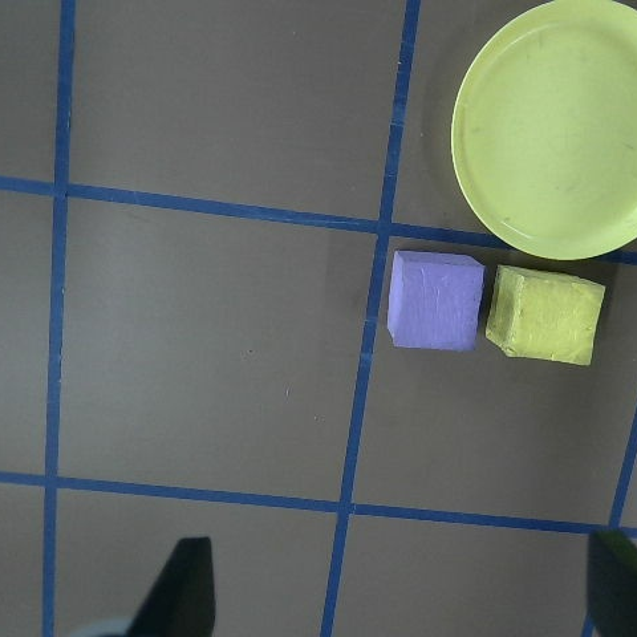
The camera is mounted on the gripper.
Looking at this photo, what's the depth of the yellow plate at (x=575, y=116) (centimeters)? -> Depth: 46.0 centimeters.
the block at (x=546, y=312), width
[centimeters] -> Around 7.5 centimeters, I'd say.
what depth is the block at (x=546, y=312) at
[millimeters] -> Around 436 millimeters.
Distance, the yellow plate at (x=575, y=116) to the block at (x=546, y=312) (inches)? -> My estimate is 6.0 inches.
